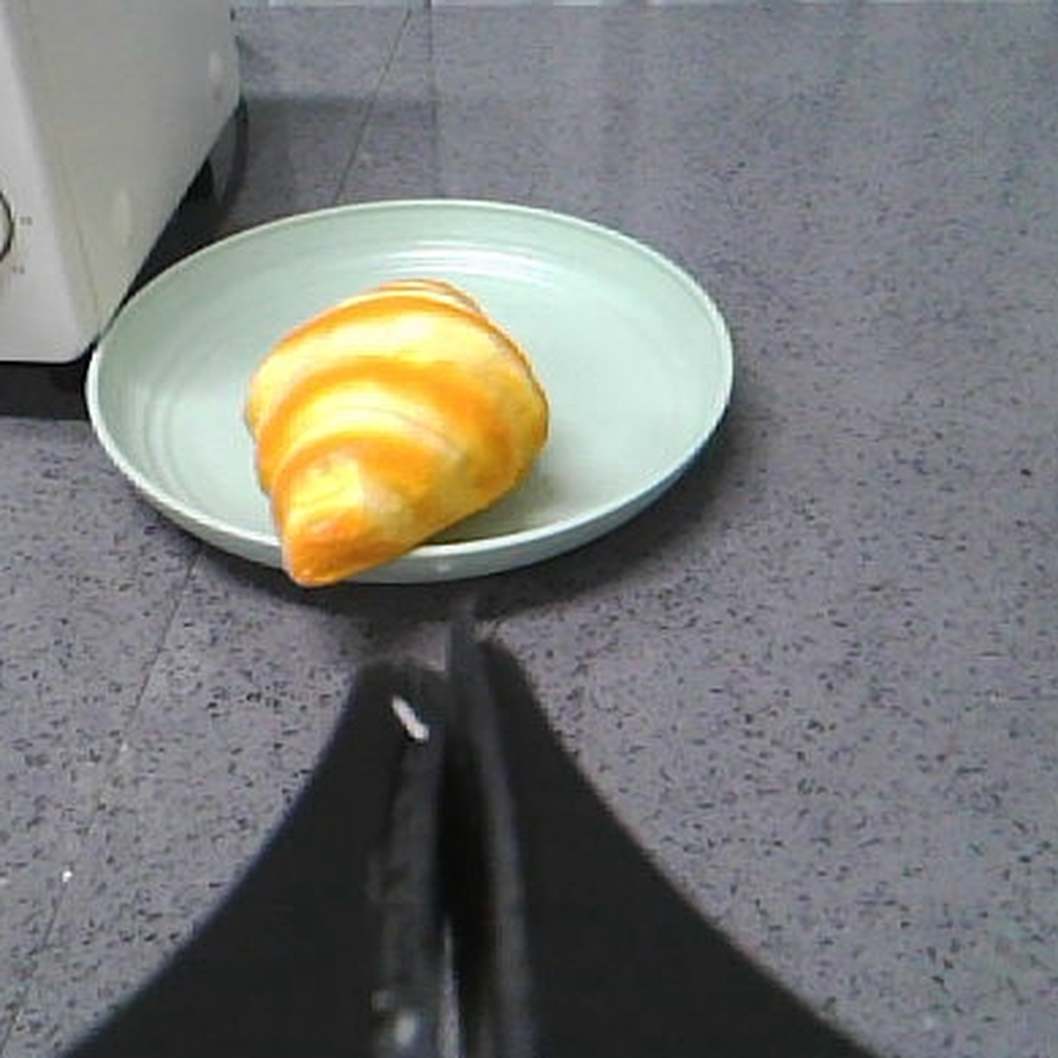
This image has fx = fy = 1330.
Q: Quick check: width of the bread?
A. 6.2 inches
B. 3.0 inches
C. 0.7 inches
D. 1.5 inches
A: B. 3.0 inches
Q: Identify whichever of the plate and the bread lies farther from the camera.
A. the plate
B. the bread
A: A. the plate
